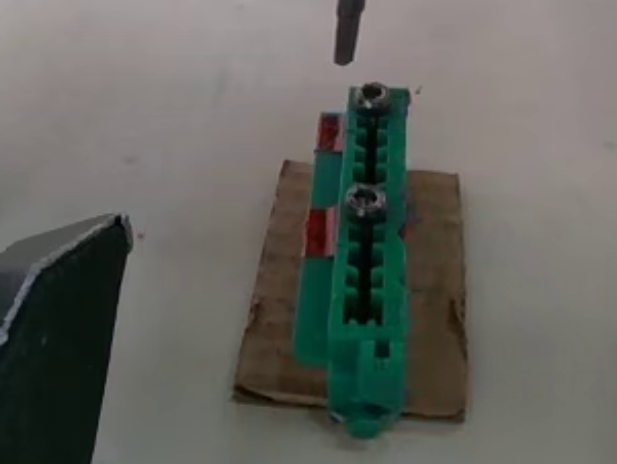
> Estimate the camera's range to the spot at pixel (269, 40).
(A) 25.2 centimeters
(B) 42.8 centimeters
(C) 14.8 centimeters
(C)
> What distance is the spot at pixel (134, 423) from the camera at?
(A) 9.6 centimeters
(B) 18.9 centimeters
(A)
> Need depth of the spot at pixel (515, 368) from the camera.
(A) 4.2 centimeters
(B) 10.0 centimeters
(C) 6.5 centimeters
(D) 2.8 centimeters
(B)
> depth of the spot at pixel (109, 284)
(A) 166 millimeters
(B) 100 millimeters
(B)
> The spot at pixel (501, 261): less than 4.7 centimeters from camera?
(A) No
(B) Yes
(A)
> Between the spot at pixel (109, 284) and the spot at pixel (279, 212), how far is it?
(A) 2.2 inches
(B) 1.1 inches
(B)
